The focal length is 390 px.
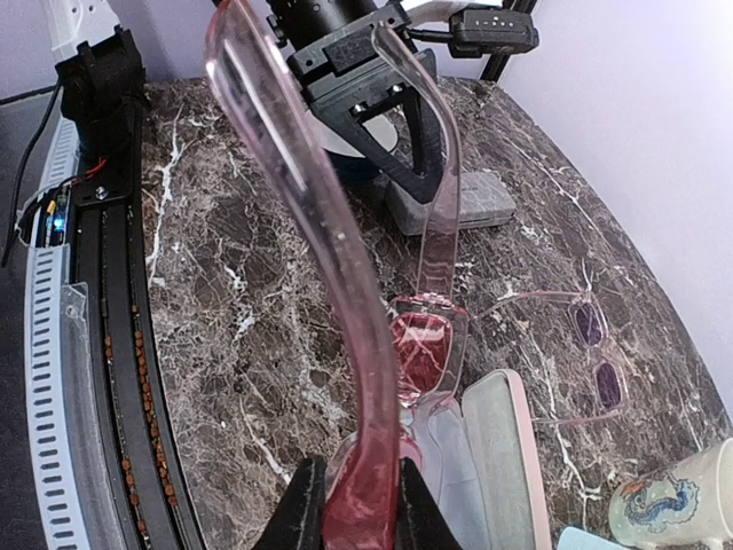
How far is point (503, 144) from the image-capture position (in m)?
0.606

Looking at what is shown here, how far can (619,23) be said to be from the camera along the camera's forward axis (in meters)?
0.485

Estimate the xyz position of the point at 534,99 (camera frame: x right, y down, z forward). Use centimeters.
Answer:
(38.1, -37.7, 72.2)

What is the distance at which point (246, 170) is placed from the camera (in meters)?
0.435

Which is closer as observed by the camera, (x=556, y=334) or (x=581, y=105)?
(x=556, y=334)

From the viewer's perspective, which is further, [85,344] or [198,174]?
[198,174]

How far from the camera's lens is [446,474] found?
281 mm

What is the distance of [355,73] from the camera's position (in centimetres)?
17.7

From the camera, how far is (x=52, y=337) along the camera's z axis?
271 mm

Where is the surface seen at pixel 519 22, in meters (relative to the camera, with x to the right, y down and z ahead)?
(0.095, -0.148, 0.183)

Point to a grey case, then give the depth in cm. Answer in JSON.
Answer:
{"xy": [487, 203], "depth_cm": 44.7}

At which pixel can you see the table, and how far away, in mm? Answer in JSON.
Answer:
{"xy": [230, 287], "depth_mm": 348}

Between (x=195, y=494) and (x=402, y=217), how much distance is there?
332 millimetres

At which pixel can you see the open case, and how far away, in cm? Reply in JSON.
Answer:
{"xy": [504, 458], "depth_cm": 25.2}

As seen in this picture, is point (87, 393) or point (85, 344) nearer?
point (87, 393)

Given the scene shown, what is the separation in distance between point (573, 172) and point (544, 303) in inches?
13.46

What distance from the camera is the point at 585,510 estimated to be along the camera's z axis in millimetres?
294

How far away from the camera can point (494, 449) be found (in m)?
0.268

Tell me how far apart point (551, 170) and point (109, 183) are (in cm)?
65.9

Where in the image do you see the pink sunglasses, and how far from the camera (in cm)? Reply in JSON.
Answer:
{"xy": [424, 344], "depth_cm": 19.4}
